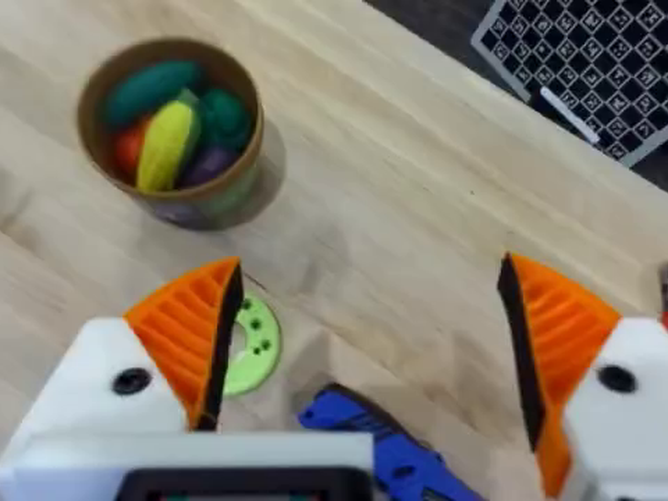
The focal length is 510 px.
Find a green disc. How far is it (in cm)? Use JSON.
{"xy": [252, 362], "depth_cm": 42.3}
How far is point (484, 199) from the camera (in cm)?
50.9
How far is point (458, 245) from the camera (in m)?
0.493
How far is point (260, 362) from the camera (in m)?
0.424
